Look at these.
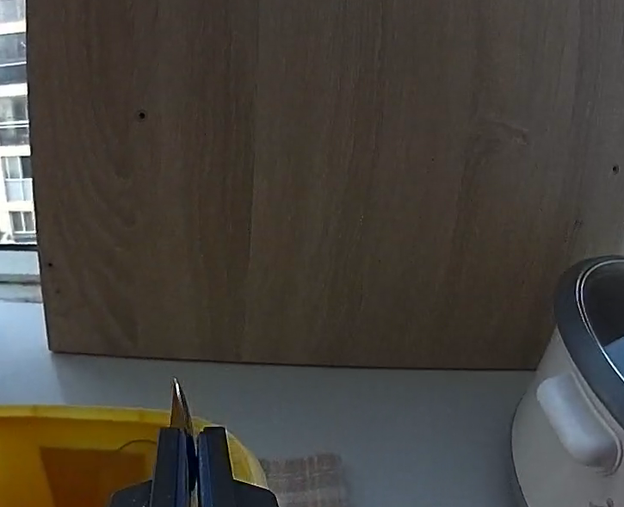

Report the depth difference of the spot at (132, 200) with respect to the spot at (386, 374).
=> -7.7 centimeters
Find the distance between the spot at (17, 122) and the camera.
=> 46.2 centimeters
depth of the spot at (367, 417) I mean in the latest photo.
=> 41.0 centimeters
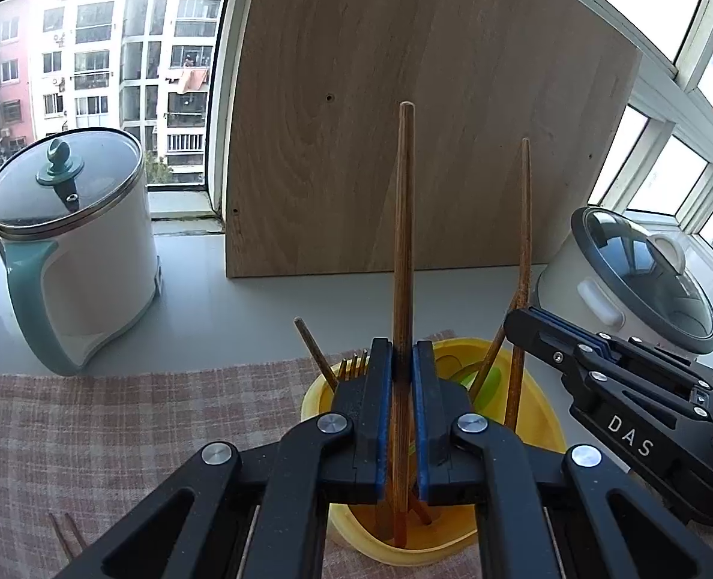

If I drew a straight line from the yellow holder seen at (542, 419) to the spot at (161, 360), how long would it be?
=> 31.9 centimeters
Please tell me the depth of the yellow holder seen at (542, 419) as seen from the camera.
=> 19.9 centimeters
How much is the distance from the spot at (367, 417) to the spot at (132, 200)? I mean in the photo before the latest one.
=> 25.1 centimeters
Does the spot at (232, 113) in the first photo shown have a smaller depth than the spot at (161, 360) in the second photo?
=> no
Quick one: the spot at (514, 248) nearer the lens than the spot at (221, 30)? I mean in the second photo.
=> no
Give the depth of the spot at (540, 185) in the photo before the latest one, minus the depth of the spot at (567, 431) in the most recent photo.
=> 7.6 centimeters
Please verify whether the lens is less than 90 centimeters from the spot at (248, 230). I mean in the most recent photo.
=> yes
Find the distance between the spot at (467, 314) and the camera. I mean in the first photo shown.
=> 45.7 centimeters
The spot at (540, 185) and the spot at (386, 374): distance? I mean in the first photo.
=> 21.3 centimeters
